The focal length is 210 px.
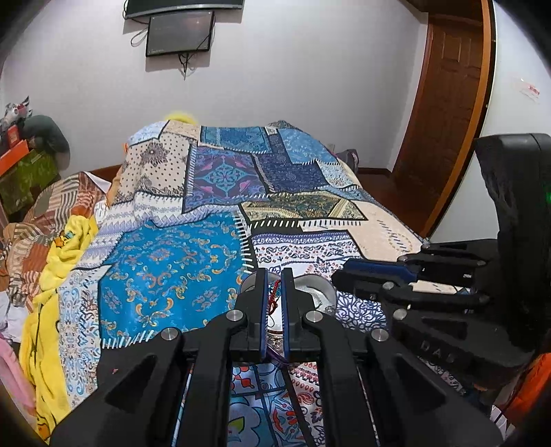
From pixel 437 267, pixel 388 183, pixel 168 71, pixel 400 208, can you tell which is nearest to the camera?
pixel 437 267

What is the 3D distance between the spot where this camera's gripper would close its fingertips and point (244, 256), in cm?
14.8

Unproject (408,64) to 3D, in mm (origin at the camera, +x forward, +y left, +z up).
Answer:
(1314, -1290, 1525)

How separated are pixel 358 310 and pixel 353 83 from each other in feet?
5.789

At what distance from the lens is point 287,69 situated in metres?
1.184

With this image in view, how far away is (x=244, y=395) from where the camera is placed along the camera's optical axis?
13.7 centimetres

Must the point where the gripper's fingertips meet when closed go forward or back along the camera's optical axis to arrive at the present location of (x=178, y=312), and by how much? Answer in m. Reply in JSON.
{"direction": "forward", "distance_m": 0.062}

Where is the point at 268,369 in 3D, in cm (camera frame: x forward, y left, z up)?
(16.8, 0.7, -14.3)

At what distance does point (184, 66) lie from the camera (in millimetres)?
961

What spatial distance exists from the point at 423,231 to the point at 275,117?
1.296m

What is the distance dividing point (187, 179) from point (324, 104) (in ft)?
4.527

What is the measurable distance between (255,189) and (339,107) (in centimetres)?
141.4

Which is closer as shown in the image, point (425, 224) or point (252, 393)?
point (252, 393)

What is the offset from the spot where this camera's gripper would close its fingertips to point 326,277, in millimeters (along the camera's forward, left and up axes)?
(136, -67, -39)

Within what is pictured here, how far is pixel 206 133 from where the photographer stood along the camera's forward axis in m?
0.698

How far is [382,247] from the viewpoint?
1.115 ft

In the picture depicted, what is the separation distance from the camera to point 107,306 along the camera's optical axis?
0.183 meters

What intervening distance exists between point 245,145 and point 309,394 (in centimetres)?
73.6

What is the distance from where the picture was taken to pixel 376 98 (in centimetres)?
150.9

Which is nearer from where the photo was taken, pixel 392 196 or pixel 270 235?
pixel 270 235

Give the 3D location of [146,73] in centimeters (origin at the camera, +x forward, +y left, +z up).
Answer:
(88.3, 80.6, 92.5)

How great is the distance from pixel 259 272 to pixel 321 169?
0.614 m

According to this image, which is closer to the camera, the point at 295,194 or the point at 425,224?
the point at 295,194

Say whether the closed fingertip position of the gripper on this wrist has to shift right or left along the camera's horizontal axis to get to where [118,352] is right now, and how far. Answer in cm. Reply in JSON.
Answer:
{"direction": "left", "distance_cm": 5.7}

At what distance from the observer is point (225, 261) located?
0.281m

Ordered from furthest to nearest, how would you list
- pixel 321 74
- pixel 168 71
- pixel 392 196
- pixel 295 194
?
pixel 392 196, pixel 321 74, pixel 168 71, pixel 295 194

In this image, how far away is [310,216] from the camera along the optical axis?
36.7 centimetres
